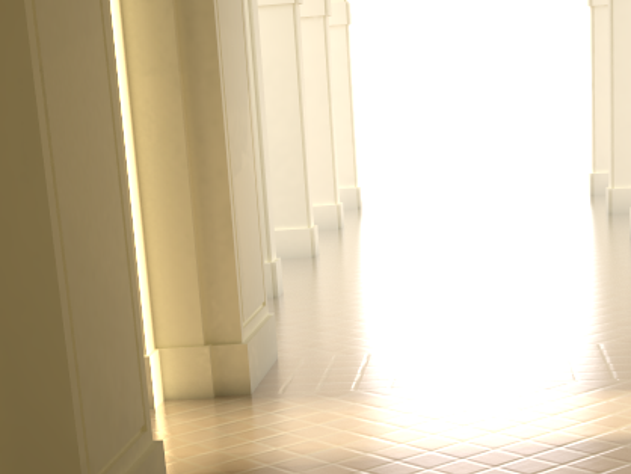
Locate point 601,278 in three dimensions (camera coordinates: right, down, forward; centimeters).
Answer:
(340, 50, 1587)

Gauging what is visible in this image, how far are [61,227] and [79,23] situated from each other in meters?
1.16

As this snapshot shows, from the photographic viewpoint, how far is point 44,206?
6.28m

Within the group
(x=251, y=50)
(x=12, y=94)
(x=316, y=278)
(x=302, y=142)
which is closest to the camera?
(x=12, y=94)

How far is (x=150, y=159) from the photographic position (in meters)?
10.7

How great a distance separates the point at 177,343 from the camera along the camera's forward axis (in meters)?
10.8

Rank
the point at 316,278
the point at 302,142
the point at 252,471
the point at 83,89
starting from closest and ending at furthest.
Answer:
the point at 83,89, the point at 252,471, the point at 316,278, the point at 302,142

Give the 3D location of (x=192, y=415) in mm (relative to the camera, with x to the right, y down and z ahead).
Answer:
(-960, 1384, 10237)

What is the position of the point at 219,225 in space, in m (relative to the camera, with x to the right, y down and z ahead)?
(-0.77, -0.08, 10.78)

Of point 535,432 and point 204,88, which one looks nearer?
point 535,432

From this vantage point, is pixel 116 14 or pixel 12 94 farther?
pixel 116 14

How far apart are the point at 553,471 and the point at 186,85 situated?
14.6ft

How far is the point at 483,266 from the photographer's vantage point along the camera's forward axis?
57.8 ft

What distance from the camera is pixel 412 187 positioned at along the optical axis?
31960mm

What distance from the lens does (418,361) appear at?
1173cm

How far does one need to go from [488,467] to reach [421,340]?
14.6 ft

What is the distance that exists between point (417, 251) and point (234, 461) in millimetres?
11139

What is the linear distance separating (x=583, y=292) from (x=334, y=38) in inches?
521

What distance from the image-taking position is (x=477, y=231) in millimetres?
21748

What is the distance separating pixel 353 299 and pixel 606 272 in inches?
127

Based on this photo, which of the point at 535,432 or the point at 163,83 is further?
the point at 163,83

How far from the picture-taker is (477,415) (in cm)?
963

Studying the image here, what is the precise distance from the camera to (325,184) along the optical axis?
23.6 m
